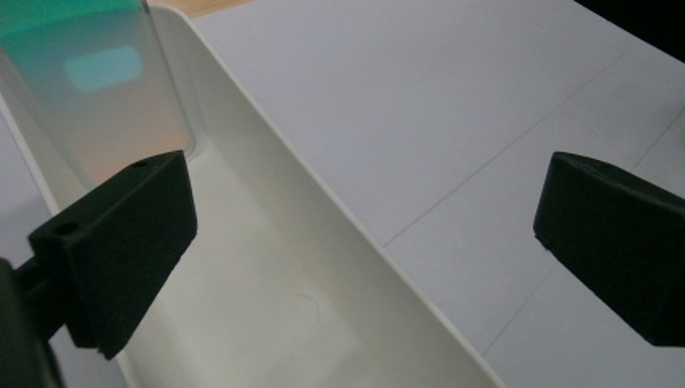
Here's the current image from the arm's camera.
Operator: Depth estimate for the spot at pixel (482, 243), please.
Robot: Roughly 10.4 in from the viewpoint.
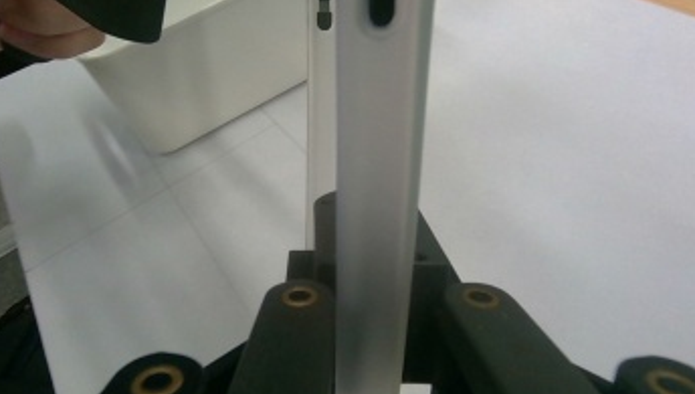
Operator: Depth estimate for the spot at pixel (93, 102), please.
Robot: Roughly 14.9 in from the viewpoint.
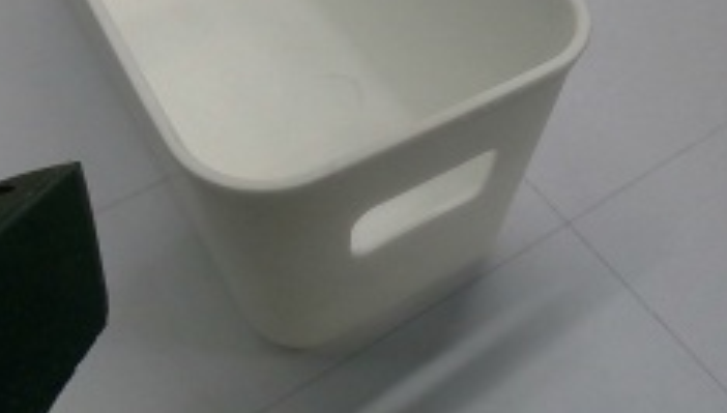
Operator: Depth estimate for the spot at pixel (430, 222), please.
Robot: Roughly 6.8 in from the viewpoint.
